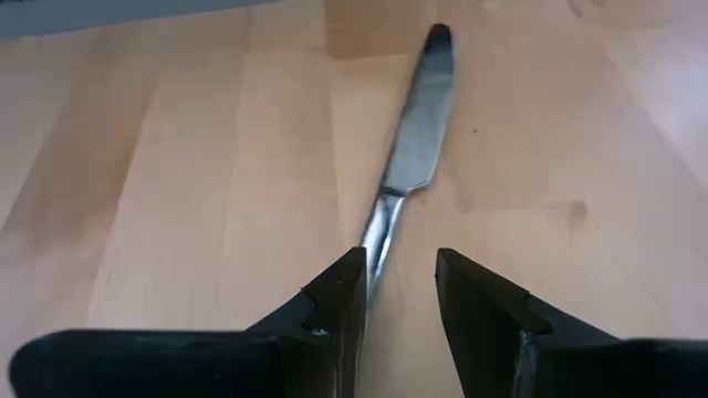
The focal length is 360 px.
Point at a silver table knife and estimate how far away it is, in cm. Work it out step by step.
Position in the image: (415, 133)
Opposite edges: (389, 157), (434, 171)
Size in pixels = √((434 − 389)² + (171 − 157)²) = 47 px
Actual size ≈ 2.0 cm
Depth = focal length × actual size / size in pixels = 360 × 2.0 / 47 = 15.3 cm
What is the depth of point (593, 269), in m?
0.123
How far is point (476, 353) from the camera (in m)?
0.074
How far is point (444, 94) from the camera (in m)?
0.166
